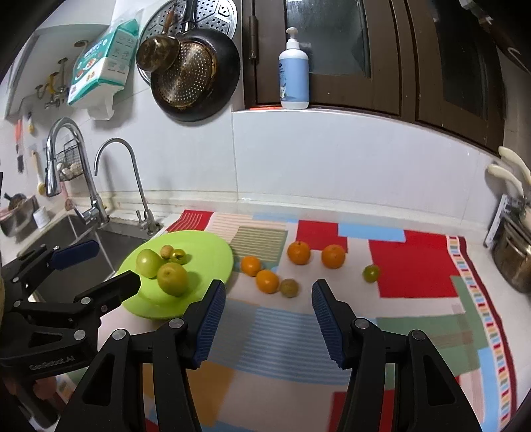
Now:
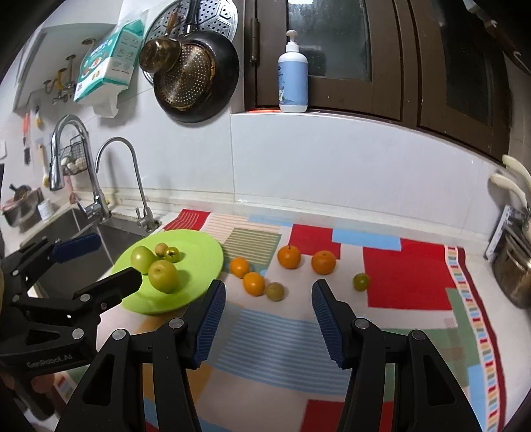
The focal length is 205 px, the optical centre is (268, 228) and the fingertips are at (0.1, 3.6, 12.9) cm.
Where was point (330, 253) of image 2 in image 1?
[339, 247]
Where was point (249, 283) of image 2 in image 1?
[262, 281]
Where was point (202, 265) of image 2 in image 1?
[211, 265]
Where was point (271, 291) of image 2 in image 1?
[286, 288]
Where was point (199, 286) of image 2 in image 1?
[205, 287]
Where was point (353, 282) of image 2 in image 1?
[363, 274]
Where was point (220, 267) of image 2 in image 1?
[230, 267]
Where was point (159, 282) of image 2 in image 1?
[169, 285]
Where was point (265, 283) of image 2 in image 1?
[278, 280]
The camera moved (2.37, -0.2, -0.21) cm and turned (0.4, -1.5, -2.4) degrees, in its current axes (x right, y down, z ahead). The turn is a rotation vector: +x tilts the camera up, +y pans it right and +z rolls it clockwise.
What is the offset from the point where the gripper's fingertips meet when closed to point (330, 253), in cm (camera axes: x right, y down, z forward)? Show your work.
In image 1: (339, 247)
Lens distortion: too large to triangulate
Depth by eye ≈ 32.9 cm
Right of the camera ≈ 10.2 cm
Down from the camera ≈ 4.1 cm
Offset = (right, down, depth) - fingertips = (10.2, 4.1, 32.9) - (0.1, 3.6, 12.9) = (10.1, 0.5, 20.0) cm
Would the fingertips close on that exact spot? no
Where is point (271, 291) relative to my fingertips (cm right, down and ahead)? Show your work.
In image 1: (286, 288)
Lens distortion: small
Corrected for the turn = (286, 288) rotated by (-0.4, 1.5, 2.4) degrees = (289, 291)
Disparity in x = 289 - 271 = 18 px
Pixels from centre = 289 - 268 = 21 px
Depth = (focal length × move right - pixels from centre × move ahead) / disparity = (205 × 2.37 - 21 × (-0.21)) / 18 = (485.85 - (-4.41)) / 18 = 490.26 / 18 = 27.2 cm
Right of the camera ≈ 0.5 cm
Down from the camera ≈ 8.7 cm
Offset = (right, down, depth) - fingertips = (0.5, 8.7, 27.2) - (0.1, 3.6, 12.9) = (0.4, 5.1, 14.3) cm
Would the fingertips close on that exact spot? no
